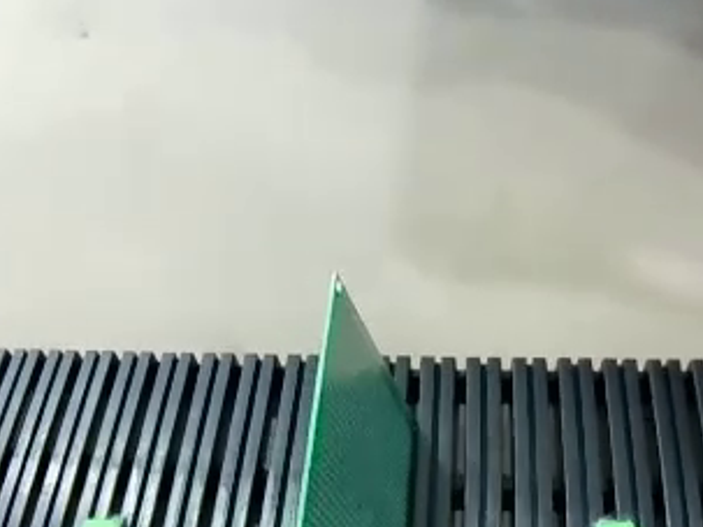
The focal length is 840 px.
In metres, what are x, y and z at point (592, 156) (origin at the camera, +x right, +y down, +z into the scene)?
(0.113, -0.051, 0.377)

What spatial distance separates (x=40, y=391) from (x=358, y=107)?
214mm

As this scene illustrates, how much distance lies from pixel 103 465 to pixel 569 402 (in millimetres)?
161

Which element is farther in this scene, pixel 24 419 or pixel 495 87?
pixel 495 87

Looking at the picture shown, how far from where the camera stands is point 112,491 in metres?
0.265

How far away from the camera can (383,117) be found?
1.351 ft

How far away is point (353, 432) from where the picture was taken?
0.699 ft

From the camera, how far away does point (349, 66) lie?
44.4cm

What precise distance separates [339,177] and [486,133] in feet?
0.244

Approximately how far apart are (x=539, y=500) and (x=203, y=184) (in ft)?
0.738

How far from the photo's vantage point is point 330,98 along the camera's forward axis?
0.426 meters

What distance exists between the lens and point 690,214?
13.68 inches

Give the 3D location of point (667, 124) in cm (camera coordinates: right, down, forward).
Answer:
(15.6, -7.0, 38.8)

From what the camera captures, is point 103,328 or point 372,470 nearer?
point 372,470

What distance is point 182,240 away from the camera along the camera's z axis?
370mm

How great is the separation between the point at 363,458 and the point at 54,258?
0.712 ft

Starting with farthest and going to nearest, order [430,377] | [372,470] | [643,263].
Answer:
[643,263] > [430,377] > [372,470]

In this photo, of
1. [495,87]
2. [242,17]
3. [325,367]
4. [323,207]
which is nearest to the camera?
[325,367]

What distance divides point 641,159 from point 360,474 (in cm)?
23.3

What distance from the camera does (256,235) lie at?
366mm

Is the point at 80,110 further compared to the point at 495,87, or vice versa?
the point at 80,110

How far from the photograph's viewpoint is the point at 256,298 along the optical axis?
0.342 meters

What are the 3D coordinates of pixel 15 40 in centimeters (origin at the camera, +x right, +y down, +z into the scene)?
(-22.8, -15.4, 52.1)
